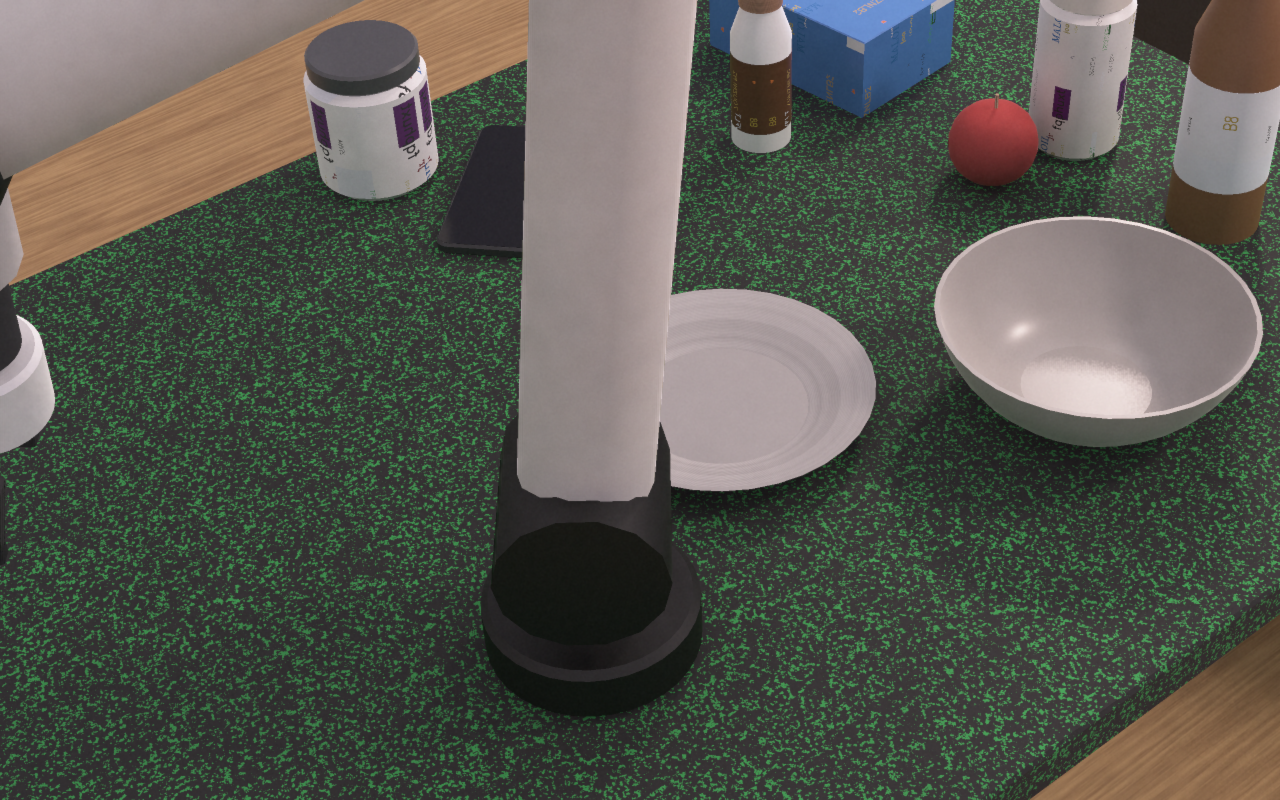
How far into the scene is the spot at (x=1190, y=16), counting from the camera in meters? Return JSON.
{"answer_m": 1.72}
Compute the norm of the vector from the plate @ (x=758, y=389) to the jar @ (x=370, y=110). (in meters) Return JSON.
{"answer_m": 0.33}
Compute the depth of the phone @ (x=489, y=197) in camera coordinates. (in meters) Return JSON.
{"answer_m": 1.34}
